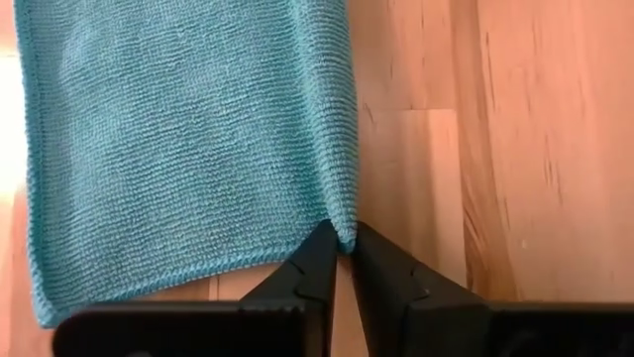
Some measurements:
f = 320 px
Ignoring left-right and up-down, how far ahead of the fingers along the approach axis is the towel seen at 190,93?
1.8 cm

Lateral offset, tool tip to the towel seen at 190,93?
Left 5.5 cm

